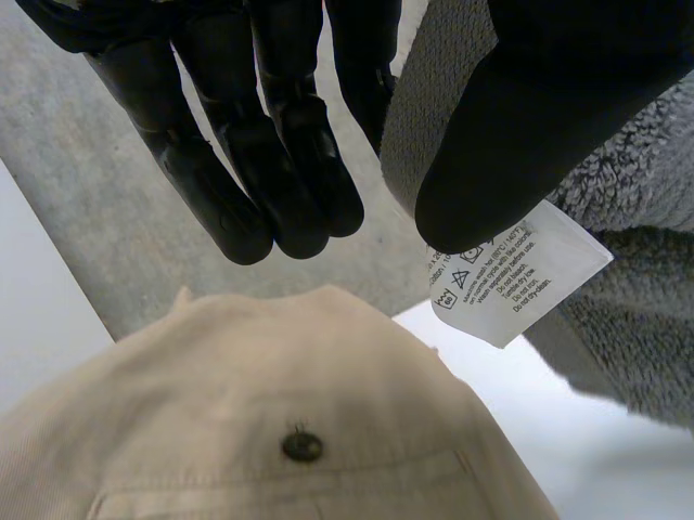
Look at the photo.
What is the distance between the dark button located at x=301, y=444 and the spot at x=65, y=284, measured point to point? Around 46.3 cm
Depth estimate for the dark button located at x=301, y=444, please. Around 16.7 cm
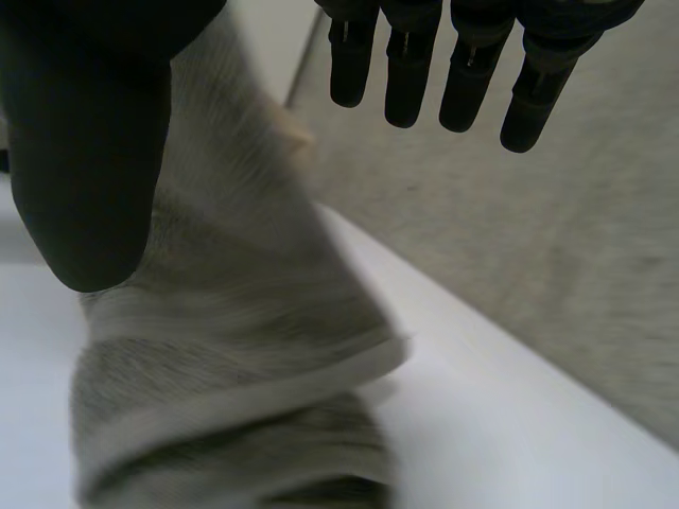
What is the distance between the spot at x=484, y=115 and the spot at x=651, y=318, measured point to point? Around 31.3 cm
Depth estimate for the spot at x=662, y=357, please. Around 41.9 cm
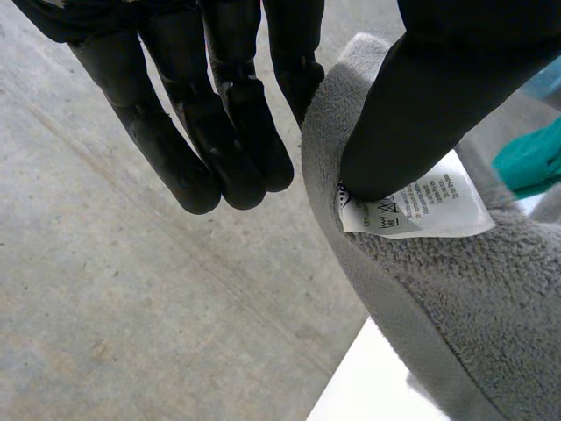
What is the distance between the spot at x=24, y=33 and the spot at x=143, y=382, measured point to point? Around 77.8 cm
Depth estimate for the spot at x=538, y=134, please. Around 63.1 cm
